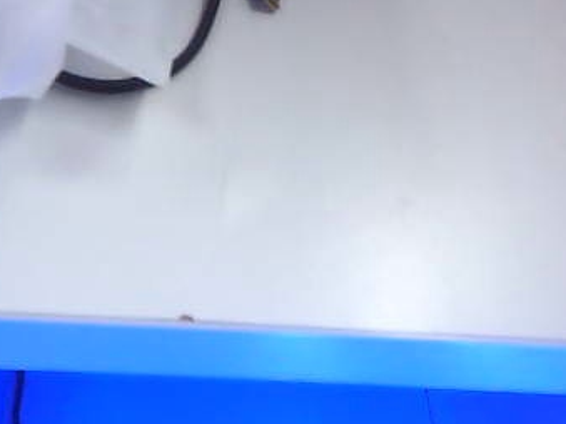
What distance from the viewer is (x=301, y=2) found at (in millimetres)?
265

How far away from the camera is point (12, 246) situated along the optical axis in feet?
0.594

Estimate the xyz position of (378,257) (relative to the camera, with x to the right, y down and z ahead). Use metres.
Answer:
(0.024, 0.012, 0.198)

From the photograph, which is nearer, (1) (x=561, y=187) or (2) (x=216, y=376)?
(2) (x=216, y=376)

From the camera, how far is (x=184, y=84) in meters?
0.229

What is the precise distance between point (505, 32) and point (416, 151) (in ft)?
0.237

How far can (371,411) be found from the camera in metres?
0.889

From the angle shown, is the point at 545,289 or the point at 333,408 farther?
the point at 333,408

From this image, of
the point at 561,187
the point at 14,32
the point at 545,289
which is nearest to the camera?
the point at 14,32

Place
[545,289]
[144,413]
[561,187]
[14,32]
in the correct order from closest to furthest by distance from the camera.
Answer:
[14,32] < [545,289] < [561,187] < [144,413]

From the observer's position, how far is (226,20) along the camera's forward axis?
0.252m

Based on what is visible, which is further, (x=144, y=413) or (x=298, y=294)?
(x=144, y=413)

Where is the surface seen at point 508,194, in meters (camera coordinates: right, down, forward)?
(0.062, -0.005, 0.221)

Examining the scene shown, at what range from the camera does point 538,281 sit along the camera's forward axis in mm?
202

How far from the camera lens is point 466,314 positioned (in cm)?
19.2

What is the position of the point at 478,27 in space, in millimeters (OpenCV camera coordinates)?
(65, -62, 270)

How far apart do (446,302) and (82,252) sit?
0.091m

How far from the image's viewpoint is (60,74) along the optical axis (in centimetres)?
21.6

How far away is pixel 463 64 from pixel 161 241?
12.4cm

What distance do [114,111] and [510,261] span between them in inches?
4.57

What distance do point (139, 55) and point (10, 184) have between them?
4.9 centimetres

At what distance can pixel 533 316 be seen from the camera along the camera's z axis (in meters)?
0.195

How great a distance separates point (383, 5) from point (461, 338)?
13.2cm
